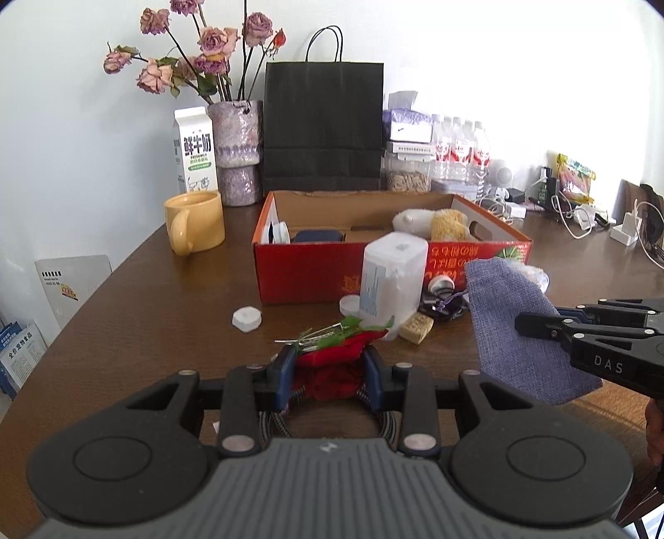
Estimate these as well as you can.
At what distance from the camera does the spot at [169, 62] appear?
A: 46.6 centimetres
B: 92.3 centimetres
A: 46.6 centimetres
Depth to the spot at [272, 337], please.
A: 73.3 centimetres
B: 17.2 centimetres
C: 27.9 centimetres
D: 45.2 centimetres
C: 27.9 centimetres
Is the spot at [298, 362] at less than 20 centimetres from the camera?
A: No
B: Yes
B: Yes
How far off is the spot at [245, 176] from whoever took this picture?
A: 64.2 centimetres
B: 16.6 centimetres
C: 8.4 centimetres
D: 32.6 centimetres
A: 64.2 centimetres
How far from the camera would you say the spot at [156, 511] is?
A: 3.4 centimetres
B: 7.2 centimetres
A: 3.4 centimetres
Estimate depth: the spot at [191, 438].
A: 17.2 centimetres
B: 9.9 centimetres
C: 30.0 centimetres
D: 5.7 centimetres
D: 5.7 centimetres
